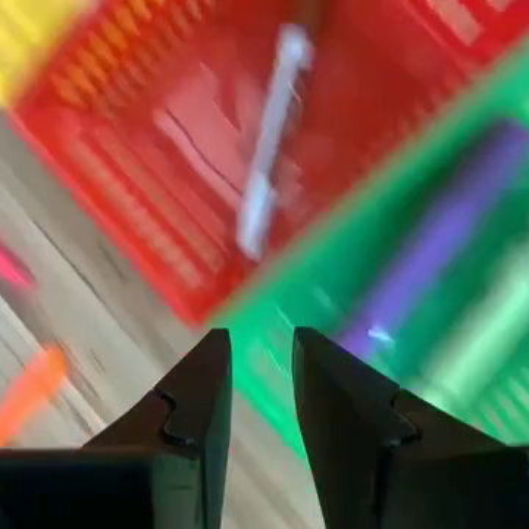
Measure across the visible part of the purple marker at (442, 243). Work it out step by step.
Actual size ≈ 1.7 cm
Edge pixels: (418, 226), (456, 254)
Size in the image = √((456 − 418)² + (254 − 226)²) = 47 px
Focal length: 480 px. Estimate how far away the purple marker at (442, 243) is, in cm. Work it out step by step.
Distance = focal length × actual size / size in the image = 480 × 1.7 / 47 = 17.4 cm
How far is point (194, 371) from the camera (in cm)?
8.1
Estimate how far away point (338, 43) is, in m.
0.191
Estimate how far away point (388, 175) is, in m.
0.142
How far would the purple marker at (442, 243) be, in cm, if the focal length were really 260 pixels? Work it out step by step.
Distance = focal length × actual size / size in the image = 260 × 1.7 / 47 = 9.4 cm
